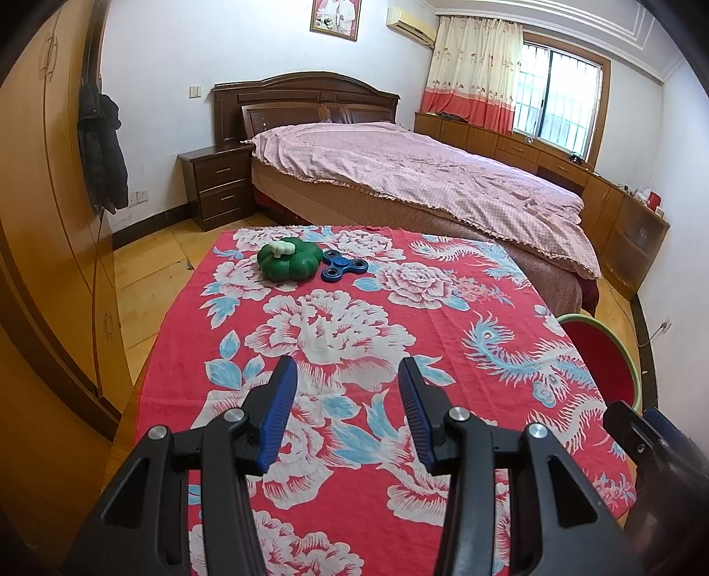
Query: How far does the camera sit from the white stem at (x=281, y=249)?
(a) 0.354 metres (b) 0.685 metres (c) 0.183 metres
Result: (a) 0.354 metres
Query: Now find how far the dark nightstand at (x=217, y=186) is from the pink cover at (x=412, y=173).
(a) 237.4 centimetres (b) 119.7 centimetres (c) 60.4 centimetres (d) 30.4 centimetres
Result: (b) 119.7 centimetres
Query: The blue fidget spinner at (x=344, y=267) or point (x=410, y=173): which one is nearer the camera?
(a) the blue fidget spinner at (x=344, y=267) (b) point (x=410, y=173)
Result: (a) the blue fidget spinner at (x=344, y=267)
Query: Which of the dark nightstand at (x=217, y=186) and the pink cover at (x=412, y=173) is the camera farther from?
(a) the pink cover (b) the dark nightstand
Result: (b) the dark nightstand
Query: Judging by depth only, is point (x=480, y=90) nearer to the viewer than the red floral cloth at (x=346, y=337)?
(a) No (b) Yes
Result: (a) No
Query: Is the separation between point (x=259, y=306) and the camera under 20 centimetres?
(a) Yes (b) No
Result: (b) No
